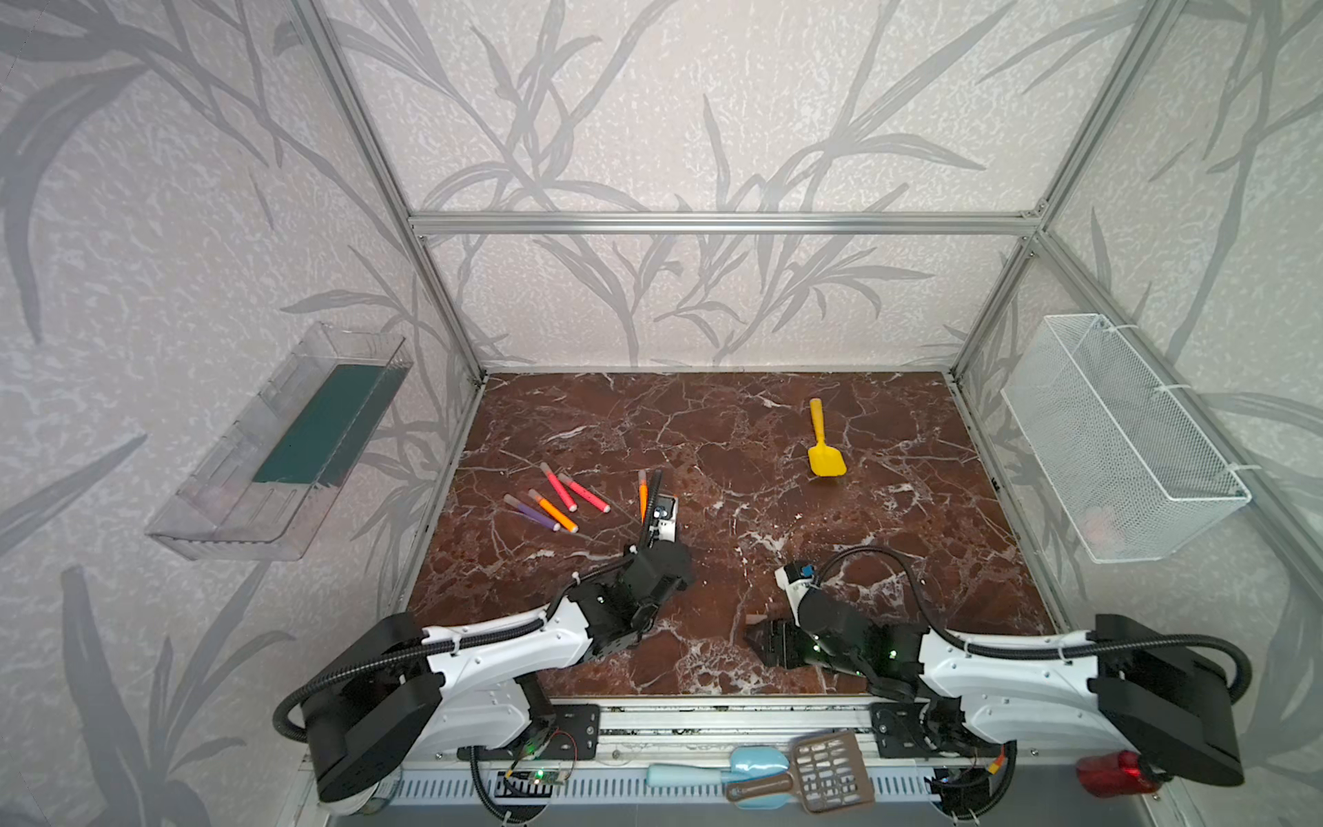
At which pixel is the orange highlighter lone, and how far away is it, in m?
(571, 526), 0.965 m
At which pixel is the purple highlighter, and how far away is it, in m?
(511, 501), 1.001 m
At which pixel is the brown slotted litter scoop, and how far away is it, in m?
(830, 773), 0.724 m
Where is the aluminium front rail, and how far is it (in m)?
(635, 726), 0.765 m
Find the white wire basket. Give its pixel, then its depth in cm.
(1122, 488), 78.4 cm
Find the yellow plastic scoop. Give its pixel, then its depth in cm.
(825, 460), 106.0 cm
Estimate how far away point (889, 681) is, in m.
0.61
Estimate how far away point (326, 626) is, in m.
0.79
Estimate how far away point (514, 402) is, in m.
1.18
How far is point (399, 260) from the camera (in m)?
0.97
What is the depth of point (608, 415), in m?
1.16
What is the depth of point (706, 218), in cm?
97.8
